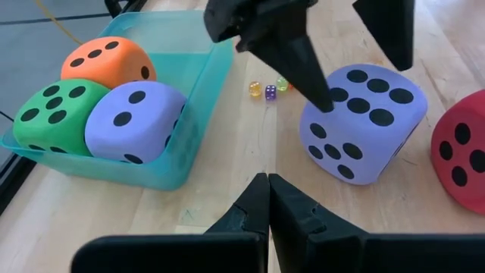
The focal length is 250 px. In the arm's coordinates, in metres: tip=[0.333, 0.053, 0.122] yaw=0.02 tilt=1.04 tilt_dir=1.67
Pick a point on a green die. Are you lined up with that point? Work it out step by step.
Green die: at (51, 117)
Going straight down, the gripper lands at: (276, 257)
Offset right in the picture ≈ -0.197 m
Offset up in the picture ≈ 0.104 m
Picture right, in the arm's axes = (cos(yaw), sin(yaw)) = (cos(0.02), sin(0.02)) = (1.000, 0.020)
Picture up, in the arm's axes = (-sin(yaw), cos(yaw)) = (-0.020, 1.000)
Move = offset right × picture right + offset up × picture up = -0.197 × (1.000, 0.020) + 0.104 × (-0.020, 1.000) = (-0.199, 0.100) m
Target = tip + move = (0.333, 0.053) + (-0.199, 0.100) = (0.134, 0.153) m
Distance to move = √((-0.199)² + 0.100²) = 0.223 m
Lined up (within 0.02 m)? 0.223 ≥ 0.02, so no
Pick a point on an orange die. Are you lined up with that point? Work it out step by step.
Orange die: at (110, 61)
Going straight down, the gripper lands at: (276, 257)
Offset right in the picture ≈ -0.167 m
Offset up in the picture ≈ 0.186 m
Picture right, in the arm's axes = (cos(yaw), sin(yaw)) = (cos(0.02), sin(0.02)) = (1.000, 0.020)
Picture up, in the arm's axes = (-sin(yaw), cos(yaw)) = (-0.020, 1.000)
Move = offset right × picture right + offset up × picture up = -0.167 × (1.000, 0.020) + 0.186 × (-0.020, 1.000) = (-0.171, 0.183) m
Target = tip + move = (0.333, 0.053) + (-0.171, 0.183) = (0.162, 0.236) m
Distance to move = √((-0.171)² + 0.183²) = 0.250 m
Lined up (within 0.02 m)? 0.250 ≥ 0.02, so no
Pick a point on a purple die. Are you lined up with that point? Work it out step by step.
Purple die: at (133, 117)
Going straight down, the gripper lands at: (276, 257)
Offset right in the picture ≈ -0.115 m
Offset up in the picture ≈ 0.098 m
Picture right, in the arm's axes = (cos(yaw), sin(yaw)) = (cos(0.02), sin(0.02)) = (1.000, 0.020)
Picture up, in the arm's axes = (-sin(yaw), cos(yaw)) = (-0.020, 1.000)
Move = offset right × picture right + offset up × picture up = -0.115 × (1.000, 0.020) + 0.098 × (-0.020, 1.000) = (-0.117, 0.096) m
Target = tip + move = (0.333, 0.053) + (-0.117, 0.096) = (0.216, 0.149) m
Distance to move = √((-0.117)² + 0.096²) = 0.151 m
Lined up (within 0.02 m)? 0.151 ≥ 0.02, so no
